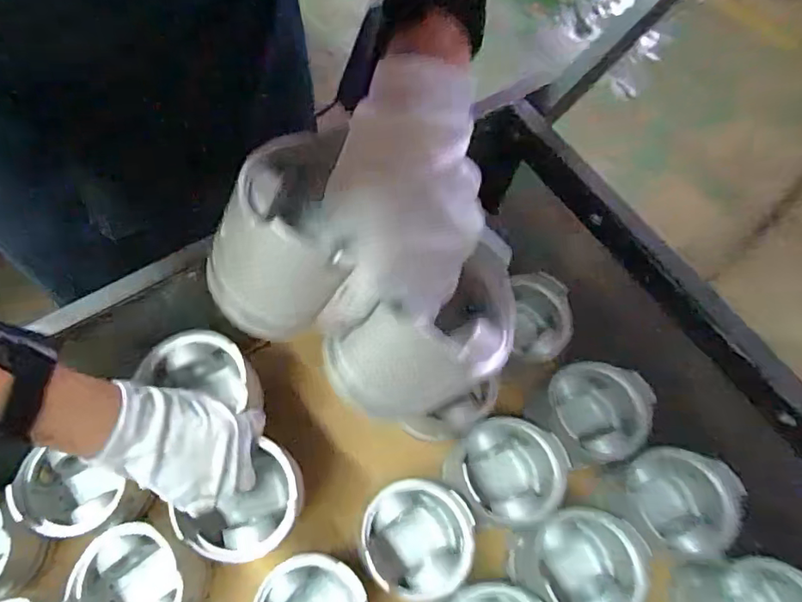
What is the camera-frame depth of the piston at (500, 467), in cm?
57.1
